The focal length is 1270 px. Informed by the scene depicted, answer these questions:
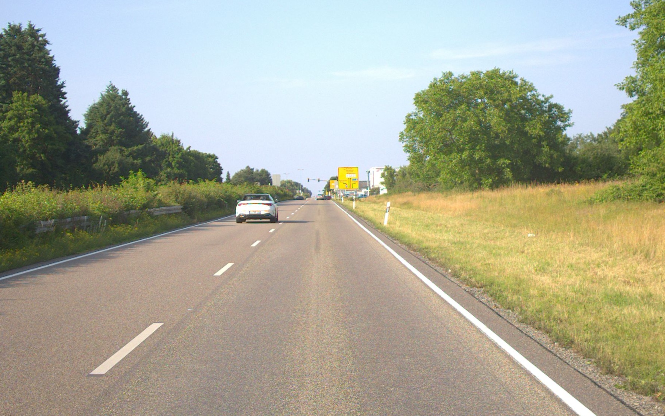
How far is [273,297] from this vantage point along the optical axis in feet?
58.7

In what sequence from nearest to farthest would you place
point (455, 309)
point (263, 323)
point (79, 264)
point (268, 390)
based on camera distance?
point (268, 390) → point (263, 323) → point (455, 309) → point (79, 264)

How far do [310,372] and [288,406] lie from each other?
1.65m

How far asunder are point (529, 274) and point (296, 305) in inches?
268

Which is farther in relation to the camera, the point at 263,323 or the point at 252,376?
the point at 263,323

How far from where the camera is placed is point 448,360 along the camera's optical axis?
37.8 feet

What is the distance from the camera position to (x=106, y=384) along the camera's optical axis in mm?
9943

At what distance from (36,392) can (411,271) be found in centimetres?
1483

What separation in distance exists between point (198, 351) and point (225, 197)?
216 ft

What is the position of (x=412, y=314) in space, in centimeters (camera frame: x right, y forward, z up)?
(99, 1575, -131)

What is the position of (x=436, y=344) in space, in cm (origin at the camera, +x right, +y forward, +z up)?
(104, 1270, -135)

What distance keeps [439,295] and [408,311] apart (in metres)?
2.65

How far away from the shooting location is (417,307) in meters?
16.5

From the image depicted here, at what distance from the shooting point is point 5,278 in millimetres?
21375

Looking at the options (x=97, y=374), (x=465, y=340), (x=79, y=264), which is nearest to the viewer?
(x=97, y=374)

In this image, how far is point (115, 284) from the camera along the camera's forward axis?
20271 millimetres

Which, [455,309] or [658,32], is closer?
[455,309]

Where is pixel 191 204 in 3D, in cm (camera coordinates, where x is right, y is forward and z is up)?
(-672, 6038, 17)

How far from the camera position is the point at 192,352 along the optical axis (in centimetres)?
1192

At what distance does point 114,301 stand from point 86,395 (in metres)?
7.86

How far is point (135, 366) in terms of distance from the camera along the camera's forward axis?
10913 millimetres

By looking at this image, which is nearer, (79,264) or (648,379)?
(648,379)

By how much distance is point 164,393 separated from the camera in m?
9.56
